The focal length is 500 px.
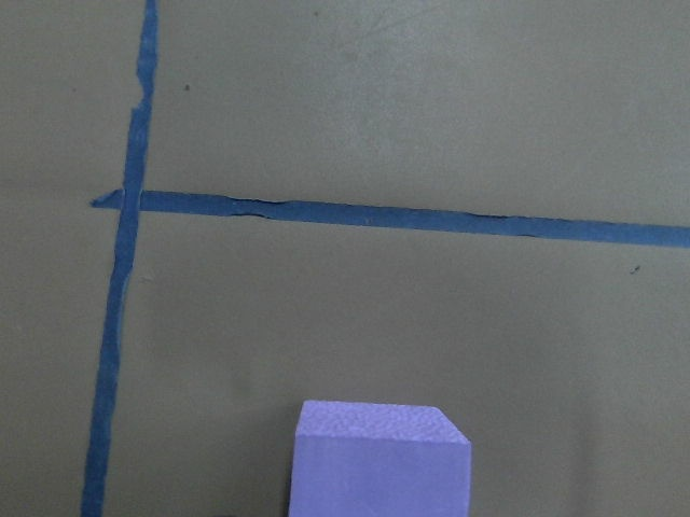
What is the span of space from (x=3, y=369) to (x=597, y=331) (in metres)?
0.277

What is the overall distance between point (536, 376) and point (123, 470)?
0.194 m

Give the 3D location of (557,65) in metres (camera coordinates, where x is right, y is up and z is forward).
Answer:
(0.106, 0.096, 0.250)

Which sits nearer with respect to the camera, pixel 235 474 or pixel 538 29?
pixel 235 474

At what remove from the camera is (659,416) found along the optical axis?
231 mm

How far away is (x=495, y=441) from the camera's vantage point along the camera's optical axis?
229 mm

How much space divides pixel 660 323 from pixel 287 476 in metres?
0.189

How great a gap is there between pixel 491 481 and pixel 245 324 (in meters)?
0.133

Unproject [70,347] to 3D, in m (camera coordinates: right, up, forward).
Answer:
(-0.128, -0.042, 0.231)

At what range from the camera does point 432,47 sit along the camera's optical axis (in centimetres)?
25.0

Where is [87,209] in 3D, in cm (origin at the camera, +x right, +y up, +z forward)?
(-12.3, 2.3, 23.8)

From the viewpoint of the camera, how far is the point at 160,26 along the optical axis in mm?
249

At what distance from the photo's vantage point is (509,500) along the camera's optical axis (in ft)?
0.741

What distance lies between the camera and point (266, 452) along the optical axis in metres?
0.227

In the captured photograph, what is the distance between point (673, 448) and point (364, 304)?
158mm

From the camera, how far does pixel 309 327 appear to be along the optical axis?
23.3cm

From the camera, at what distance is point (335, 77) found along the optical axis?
24.7cm

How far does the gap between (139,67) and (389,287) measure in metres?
0.164

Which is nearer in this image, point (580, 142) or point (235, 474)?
point (235, 474)

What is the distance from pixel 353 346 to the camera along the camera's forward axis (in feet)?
0.763
